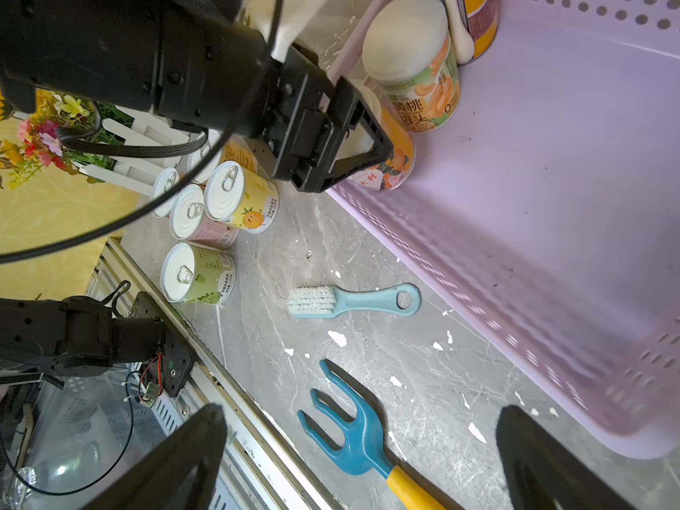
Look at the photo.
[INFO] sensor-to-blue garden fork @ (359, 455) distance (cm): 27.5
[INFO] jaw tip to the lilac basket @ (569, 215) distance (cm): 24.3
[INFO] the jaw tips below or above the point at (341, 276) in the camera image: below
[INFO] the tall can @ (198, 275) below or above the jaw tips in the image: above
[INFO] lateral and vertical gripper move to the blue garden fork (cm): 0.4 right, 19.4 down
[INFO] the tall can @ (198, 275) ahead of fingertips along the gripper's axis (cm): 25.9
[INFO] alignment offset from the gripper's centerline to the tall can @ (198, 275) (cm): 20.5 left, 9.9 down
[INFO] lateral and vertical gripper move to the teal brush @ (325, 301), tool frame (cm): 3.4 left, 10.0 down
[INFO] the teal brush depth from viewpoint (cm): 32.5
